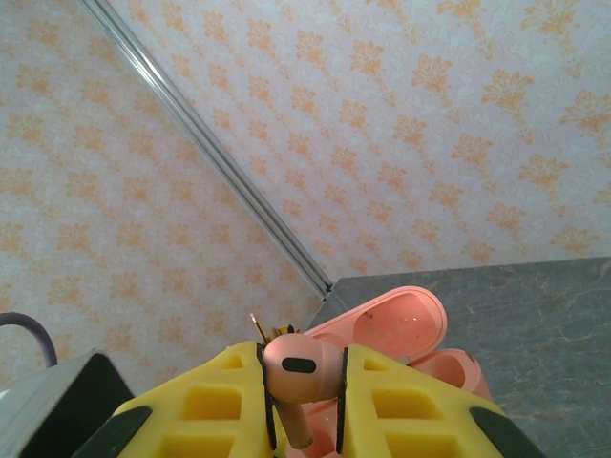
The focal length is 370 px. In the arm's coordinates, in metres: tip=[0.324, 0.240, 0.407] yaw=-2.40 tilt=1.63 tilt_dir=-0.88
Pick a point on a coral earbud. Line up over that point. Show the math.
Coral earbud: pixel (301, 367)
Going straight down, the gripper lands at: (310, 366)
Offset right in the image ≈ 0.003 m
Offset up in the image ≈ -0.008 m
Image right, in the arm's axes = (cos(yaw), sin(yaw)) = (cos(-2.40), sin(-2.40)) = (-0.737, -0.675)
Image up, in the arm's axes = (-sin(yaw), cos(yaw)) = (0.675, -0.737)
Move = offset right * image right + offset up * image up = 0.003 * (-0.737, -0.675) + (-0.008) * (0.675, -0.737) = (-0.008, 0.004) m
Target = tip + move = (0.324, 0.240) + (-0.008, 0.004) = (0.316, 0.244) m
Length of the move = sqrt((-0.008)^2 + 0.004^2) = 0.009 m
Lined up to begin with (within 0.02 m)? 0.009 < 0.02, so yes
